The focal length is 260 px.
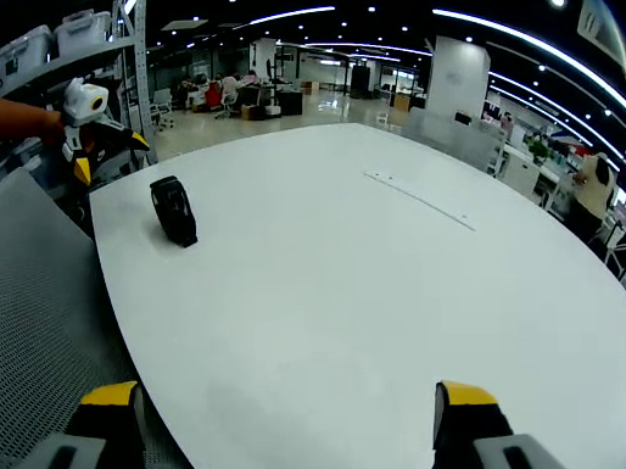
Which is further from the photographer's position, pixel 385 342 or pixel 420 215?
pixel 420 215

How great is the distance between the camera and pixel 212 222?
1.291 ft

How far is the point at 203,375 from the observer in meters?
0.20

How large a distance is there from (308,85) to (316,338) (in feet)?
21.55

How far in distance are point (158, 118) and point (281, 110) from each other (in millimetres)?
2348

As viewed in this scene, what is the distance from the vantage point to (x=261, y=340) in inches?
9.29

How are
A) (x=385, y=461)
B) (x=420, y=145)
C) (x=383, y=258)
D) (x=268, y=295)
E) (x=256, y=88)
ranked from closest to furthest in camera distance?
(x=385, y=461)
(x=268, y=295)
(x=383, y=258)
(x=420, y=145)
(x=256, y=88)

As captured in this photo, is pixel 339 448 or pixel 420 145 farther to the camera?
pixel 420 145

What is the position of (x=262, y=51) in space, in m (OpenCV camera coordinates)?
(-1.069, -4.436, 4.962)

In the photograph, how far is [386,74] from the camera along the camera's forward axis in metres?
5.64

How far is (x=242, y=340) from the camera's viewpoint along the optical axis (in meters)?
0.23

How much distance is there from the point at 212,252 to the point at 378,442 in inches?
11.92

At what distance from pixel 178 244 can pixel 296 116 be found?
16.166 ft

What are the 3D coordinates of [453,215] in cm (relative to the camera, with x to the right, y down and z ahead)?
(31.0, -5.1, 50.8)

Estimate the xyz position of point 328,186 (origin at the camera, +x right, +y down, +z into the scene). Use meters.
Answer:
(0.032, -0.100, 0.533)

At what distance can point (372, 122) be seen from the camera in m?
4.75

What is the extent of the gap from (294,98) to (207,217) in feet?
16.32

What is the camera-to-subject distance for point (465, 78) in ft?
13.71

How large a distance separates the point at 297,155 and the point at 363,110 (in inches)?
212.97

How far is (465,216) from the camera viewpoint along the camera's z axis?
0.52 meters

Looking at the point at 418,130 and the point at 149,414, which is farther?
the point at 418,130

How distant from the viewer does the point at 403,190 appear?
568 millimetres

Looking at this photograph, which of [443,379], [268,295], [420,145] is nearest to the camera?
[443,379]
